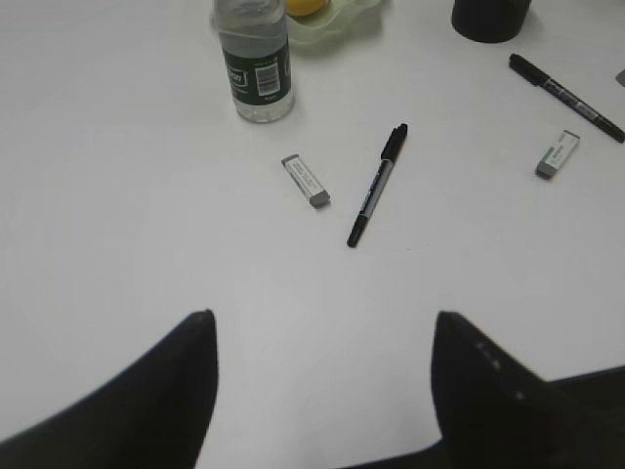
> If y coordinates were measured upward from the bottom edge of the photo, which of the bottle at x=250, y=24 or the pen at x=397, y=136 would have the smaller y?
The pen.
> If the image is revealed gradually from the bottom up, which of the bottle at x=250, y=24 or the pen at x=397, y=136 appears first?
The pen.
> In this photo, which edge of the pen at x=397, y=136 faces toward the bottle at x=250, y=24: left or right?
Left.
> With the camera looking straight north, which compass direction, west or east, leads from the pen at x=397, y=136 toward the bottle at x=250, y=24?
West.
